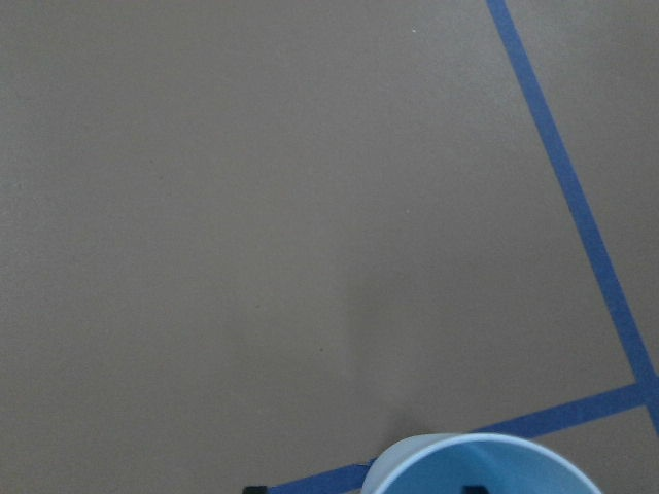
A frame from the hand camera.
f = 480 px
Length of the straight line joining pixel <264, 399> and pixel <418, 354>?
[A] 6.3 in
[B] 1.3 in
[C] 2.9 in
C
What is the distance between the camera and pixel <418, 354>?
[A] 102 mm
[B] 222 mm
B
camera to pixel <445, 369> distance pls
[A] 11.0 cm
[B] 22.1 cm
B
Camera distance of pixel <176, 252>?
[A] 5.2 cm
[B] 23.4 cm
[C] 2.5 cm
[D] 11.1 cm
B
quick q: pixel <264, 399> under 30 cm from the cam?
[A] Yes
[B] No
A
